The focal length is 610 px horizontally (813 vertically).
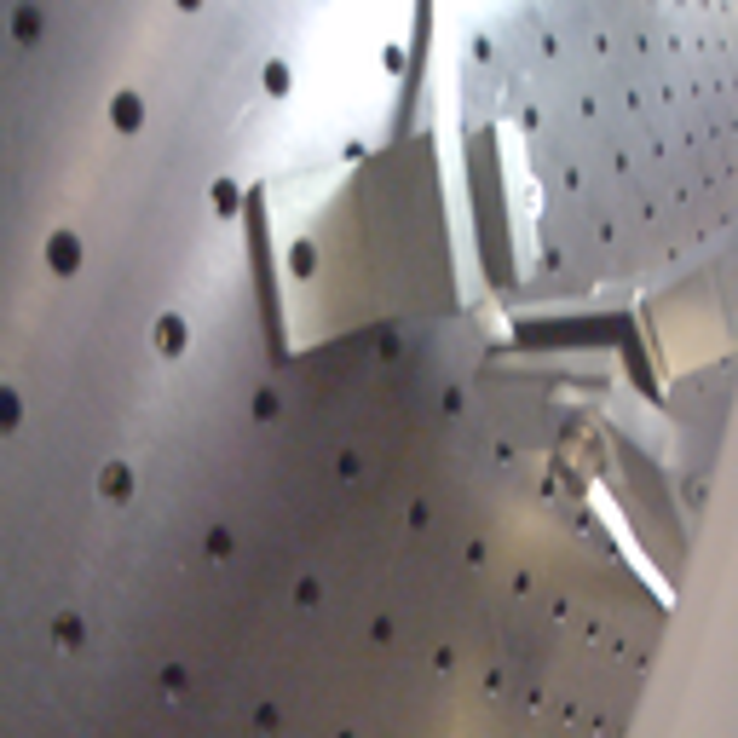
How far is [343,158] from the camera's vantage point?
5.53 inches

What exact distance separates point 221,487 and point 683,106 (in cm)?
24.2

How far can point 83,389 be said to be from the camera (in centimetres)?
10.6

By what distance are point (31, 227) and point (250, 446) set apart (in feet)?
0.19

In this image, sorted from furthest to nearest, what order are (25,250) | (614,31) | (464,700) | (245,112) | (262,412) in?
(614,31)
(464,700)
(262,412)
(245,112)
(25,250)

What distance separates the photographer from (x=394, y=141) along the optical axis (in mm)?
148

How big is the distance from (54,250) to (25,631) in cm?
5.9

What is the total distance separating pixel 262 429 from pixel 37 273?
2.10 inches

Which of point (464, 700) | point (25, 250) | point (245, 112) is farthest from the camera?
point (464, 700)

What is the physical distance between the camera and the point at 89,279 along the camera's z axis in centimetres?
10.6

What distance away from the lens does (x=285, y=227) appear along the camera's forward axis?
0.415 feet

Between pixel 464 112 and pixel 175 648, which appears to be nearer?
pixel 175 648

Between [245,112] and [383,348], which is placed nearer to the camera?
[245,112]

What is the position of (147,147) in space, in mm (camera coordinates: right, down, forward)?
(-45, -34, 111)

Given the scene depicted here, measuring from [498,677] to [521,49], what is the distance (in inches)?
5.89

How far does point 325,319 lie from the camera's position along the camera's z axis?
0.13 meters

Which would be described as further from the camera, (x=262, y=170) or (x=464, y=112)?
(x=464, y=112)

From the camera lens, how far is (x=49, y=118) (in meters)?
0.10

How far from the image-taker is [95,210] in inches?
4.16

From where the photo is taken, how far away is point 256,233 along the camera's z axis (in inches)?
4.99

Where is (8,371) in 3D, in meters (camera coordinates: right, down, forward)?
(-0.067, 0.000, 0.097)

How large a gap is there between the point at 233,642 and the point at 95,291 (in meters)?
0.06

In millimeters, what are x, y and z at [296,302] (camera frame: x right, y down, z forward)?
(-17, -11, 129)
